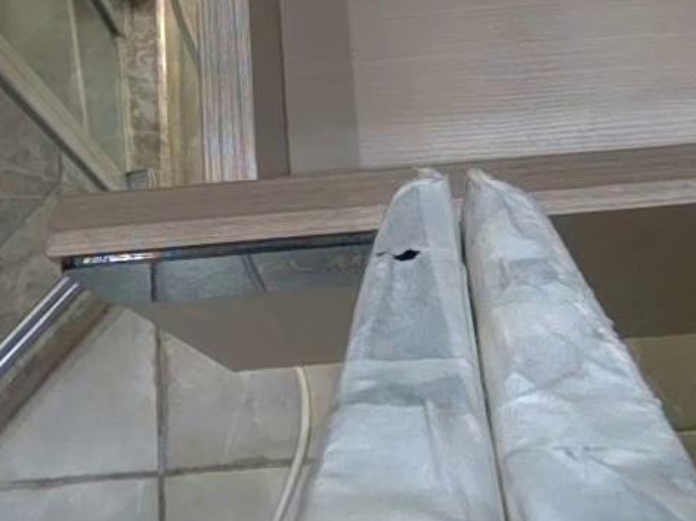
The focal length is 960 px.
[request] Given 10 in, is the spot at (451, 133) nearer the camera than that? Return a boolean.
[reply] False
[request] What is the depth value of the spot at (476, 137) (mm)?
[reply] It's roughly 397 mm from the lens.
